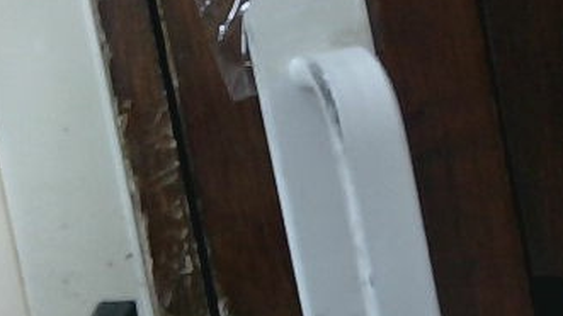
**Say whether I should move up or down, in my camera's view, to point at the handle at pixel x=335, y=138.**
up

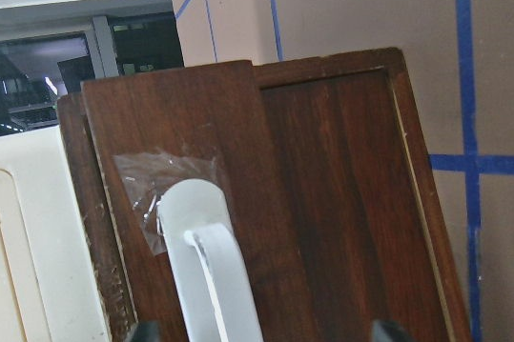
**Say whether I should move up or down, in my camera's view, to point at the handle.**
up

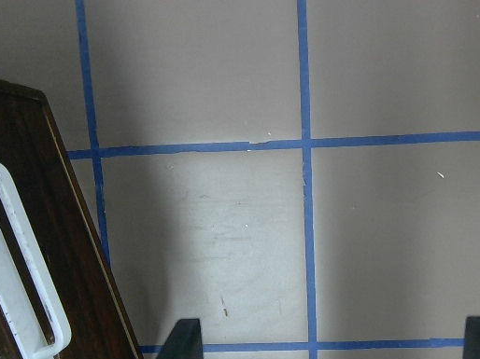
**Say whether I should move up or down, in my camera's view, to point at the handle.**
down

